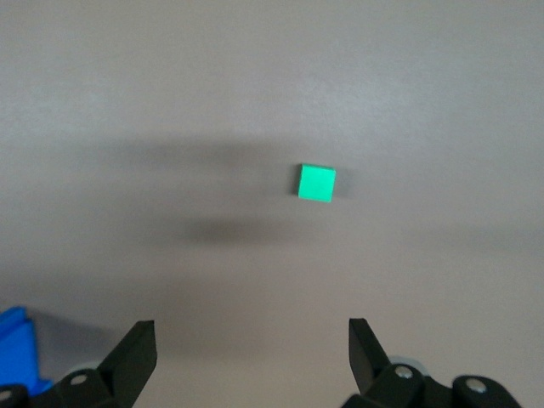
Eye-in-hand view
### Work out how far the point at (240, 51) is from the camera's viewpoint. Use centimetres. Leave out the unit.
35

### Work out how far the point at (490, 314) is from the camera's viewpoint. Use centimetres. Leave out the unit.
40

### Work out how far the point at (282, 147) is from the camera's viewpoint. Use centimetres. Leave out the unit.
37

